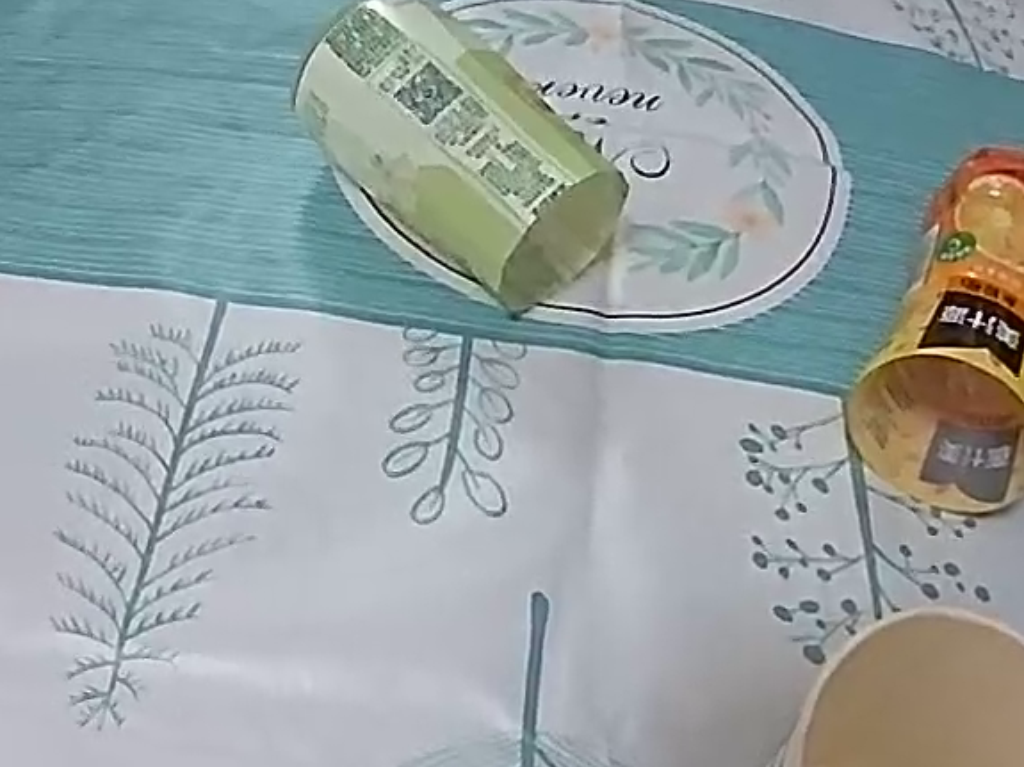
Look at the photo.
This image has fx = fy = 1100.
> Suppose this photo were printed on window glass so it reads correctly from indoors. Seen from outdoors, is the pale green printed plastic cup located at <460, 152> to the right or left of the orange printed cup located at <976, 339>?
right
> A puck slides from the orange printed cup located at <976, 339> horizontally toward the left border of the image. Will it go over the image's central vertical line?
yes
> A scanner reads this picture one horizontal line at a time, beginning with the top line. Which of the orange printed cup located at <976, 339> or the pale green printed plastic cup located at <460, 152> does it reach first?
the pale green printed plastic cup
